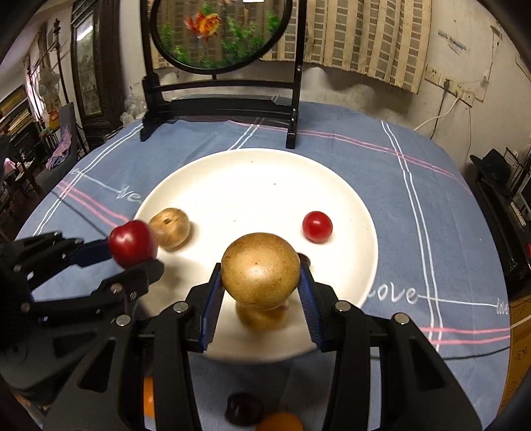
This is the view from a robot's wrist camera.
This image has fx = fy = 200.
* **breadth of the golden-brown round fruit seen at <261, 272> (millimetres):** 43
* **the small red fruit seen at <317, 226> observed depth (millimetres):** 197
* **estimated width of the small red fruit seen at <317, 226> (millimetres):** 32
